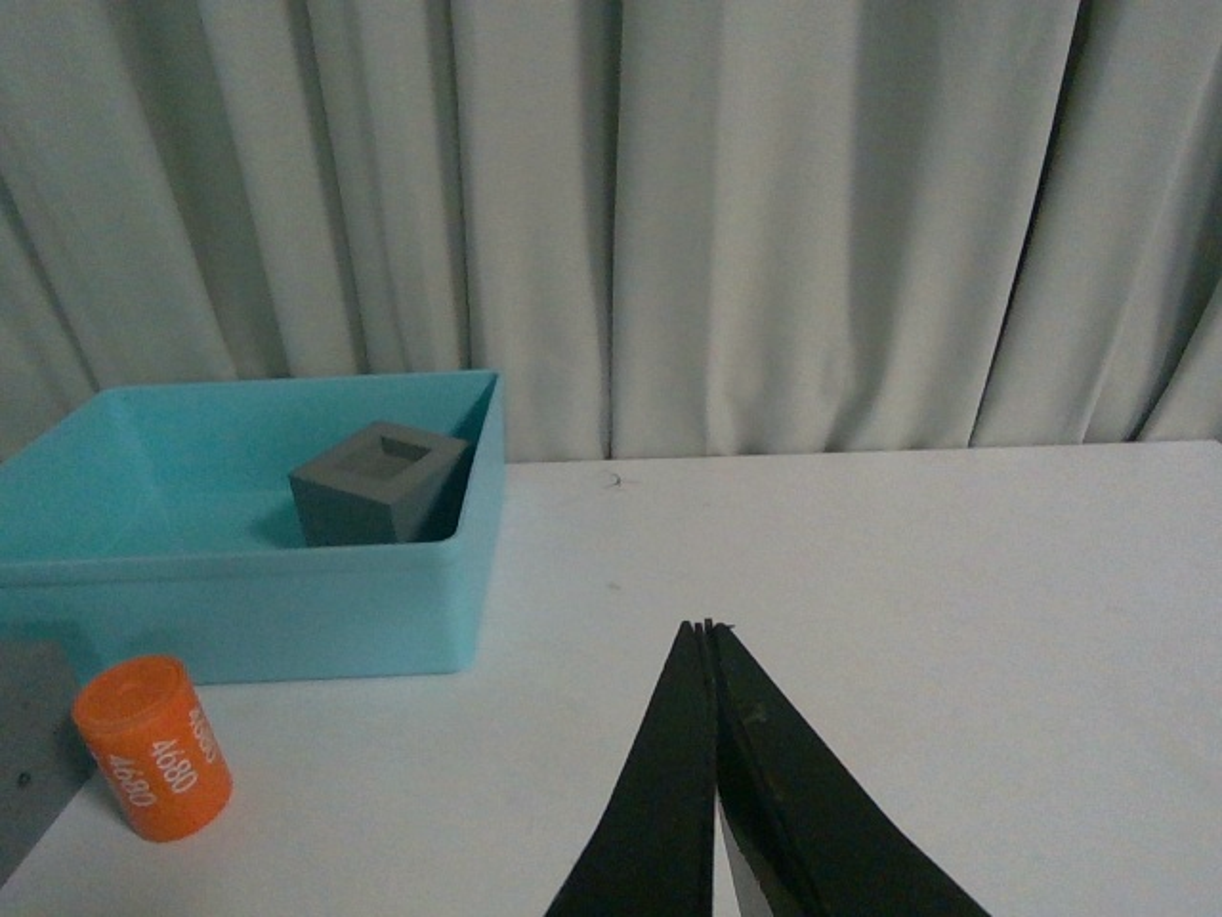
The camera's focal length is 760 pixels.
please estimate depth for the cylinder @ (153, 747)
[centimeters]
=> 34.0
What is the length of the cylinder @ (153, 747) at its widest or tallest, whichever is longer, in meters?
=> 0.092
